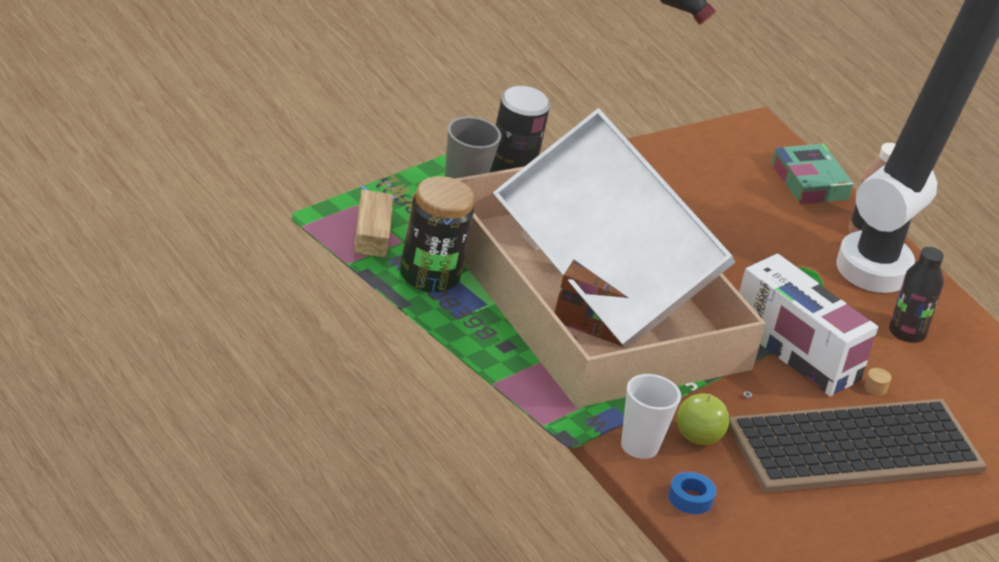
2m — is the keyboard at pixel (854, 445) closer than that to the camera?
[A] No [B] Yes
A
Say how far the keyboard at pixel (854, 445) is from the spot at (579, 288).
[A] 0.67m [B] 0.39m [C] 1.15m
B
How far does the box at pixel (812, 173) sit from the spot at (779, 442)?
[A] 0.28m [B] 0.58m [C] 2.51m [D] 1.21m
B
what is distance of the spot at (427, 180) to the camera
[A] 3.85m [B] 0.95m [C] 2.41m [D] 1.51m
A
